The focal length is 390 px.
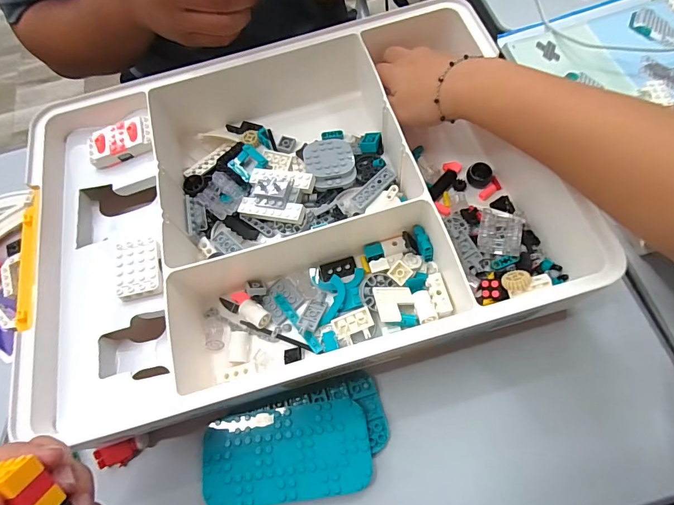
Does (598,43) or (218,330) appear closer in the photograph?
(218,330)

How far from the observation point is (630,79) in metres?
0.403

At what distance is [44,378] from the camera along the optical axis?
0.915 ft

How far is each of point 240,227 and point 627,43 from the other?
468 mm

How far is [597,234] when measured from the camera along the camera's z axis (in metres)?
0.269

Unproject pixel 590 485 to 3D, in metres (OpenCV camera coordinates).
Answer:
(0.177, 0.162, 0.273)

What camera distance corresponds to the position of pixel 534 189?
344mm

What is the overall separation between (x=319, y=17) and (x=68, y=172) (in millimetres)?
397

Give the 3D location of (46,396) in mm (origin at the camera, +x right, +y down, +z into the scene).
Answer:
(-202, 100, 276)

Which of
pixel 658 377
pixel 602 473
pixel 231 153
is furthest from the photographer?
pixel 231 153

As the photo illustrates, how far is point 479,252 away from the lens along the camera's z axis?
0.330 meters

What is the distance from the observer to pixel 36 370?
10.84 inches

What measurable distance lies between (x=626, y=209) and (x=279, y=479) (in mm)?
295

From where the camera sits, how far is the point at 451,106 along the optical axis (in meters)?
0.297

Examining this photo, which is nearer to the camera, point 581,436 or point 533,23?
point 581,436

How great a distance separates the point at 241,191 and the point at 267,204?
0.130ft

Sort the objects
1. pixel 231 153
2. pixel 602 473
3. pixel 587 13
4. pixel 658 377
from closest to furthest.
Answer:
pixel 602 473, pixel 658 377, pixel 231 153, pixel 587 13

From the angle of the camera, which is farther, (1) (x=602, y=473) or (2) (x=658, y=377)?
(2) (x=658, y=377)

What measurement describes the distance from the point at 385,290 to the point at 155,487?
23.9 cm

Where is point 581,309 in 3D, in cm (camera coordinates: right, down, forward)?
(20.8, 4.8, 33.0)

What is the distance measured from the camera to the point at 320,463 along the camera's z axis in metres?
0.292

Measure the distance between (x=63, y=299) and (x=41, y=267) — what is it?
30 millimetres

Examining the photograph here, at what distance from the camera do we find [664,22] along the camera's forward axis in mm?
434
